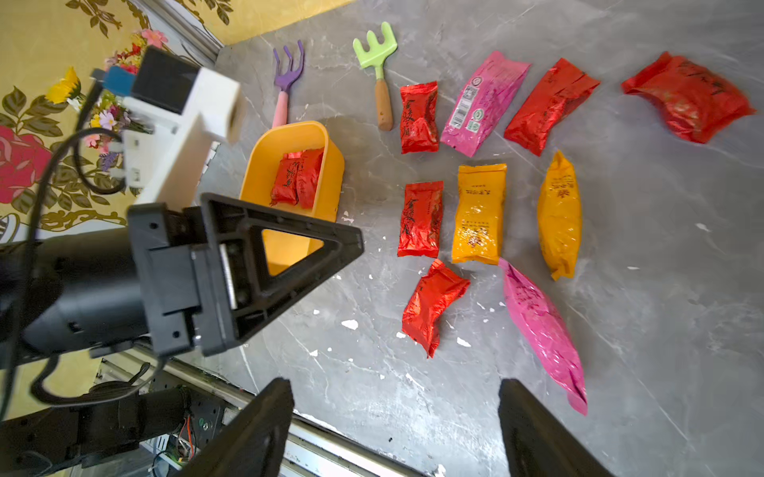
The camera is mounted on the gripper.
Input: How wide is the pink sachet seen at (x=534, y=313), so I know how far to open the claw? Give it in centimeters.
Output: 3.5 centimeters
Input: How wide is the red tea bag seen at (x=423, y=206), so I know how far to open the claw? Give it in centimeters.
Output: 5.2 centimeters
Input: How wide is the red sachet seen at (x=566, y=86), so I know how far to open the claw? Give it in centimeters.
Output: 4.7 centimeters
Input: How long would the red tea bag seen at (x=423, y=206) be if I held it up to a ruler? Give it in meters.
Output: 0.095 meters
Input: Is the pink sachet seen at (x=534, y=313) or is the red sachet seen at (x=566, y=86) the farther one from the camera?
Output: The red sachet
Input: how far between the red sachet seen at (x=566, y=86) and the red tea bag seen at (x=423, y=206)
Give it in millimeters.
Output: 202 millimeters
